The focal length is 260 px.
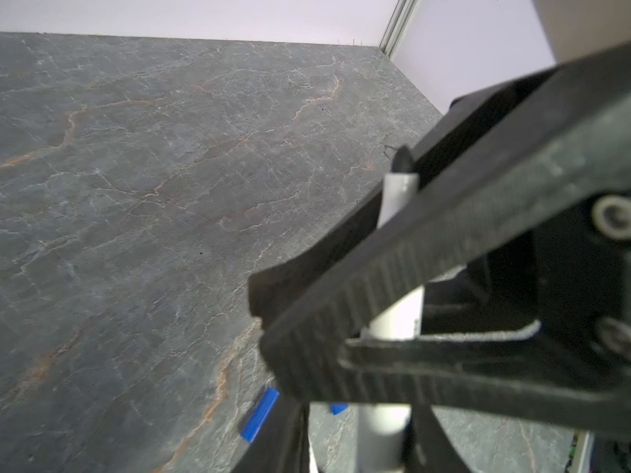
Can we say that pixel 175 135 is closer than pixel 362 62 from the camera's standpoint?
Yes

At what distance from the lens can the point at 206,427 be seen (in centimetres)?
20.3

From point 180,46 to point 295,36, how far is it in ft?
0.738

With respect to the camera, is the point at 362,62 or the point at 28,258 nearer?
the point at 28,258

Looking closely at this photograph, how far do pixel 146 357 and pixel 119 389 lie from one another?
2.2 cm

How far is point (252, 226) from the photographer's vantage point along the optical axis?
0.295 meters

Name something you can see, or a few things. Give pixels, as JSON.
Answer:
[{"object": "pen", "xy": [397, 311]}]

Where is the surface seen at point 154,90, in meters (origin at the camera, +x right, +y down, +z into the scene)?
(-0.197, -0.170, 0.354)

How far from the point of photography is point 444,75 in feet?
2.025

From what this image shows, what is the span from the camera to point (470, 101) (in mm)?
72

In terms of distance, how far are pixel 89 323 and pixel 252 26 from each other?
1.569 feet

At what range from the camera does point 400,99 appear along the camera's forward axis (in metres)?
0.541

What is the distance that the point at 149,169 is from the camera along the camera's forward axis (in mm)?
296

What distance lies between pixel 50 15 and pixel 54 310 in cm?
34.3

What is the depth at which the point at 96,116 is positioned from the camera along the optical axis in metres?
0.310

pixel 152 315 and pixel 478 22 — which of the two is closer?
pixel 152 315

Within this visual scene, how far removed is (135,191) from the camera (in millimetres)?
280

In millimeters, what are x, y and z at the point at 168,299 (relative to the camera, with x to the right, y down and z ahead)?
(-121, 49, 239)
